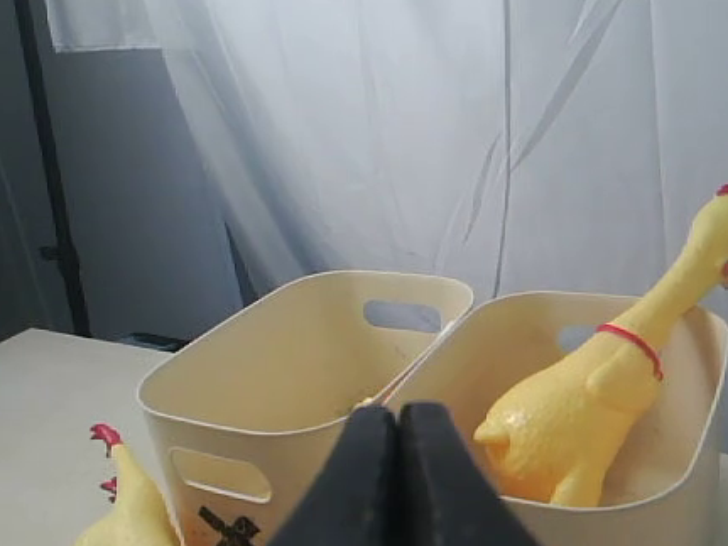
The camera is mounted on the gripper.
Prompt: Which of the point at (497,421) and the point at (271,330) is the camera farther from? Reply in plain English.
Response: Given the point at (497,421) and the point at (271,330), the farther one from the lens is the point at (271,330).

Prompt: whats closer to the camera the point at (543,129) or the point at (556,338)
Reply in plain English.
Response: Comparing how far the point at (543,129) and the point at (556,338) are from the camera, the nearer is the point at (556,338).

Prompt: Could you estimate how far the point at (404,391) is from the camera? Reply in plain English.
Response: The camera sees the point at (404,391) at a depth of 53.4 centimetres.

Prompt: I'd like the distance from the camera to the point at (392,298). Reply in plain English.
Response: The point at (392,298) appears at a camera distance of 73.1 centimetres.

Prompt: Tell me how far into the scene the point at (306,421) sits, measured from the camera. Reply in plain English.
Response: Along the camera's viewing axis, the point at (306,421) is 73.2 centimetres out.

